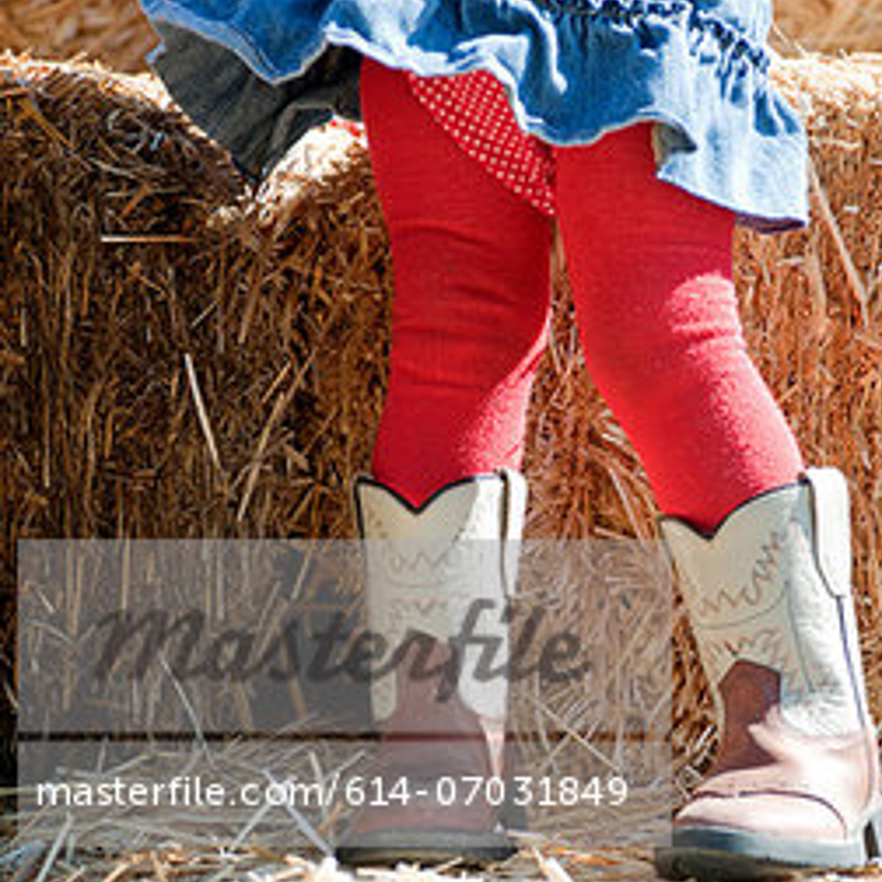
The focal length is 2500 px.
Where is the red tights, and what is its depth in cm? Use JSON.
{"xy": [614, 302], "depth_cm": 121.3}
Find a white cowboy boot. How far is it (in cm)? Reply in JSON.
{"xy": [778, 691], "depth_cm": 120.7}
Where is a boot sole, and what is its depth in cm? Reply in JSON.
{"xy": [775, 852], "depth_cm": 114.3}
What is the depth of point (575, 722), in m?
1.448
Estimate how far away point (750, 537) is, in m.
1.202
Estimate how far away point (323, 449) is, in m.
1.487
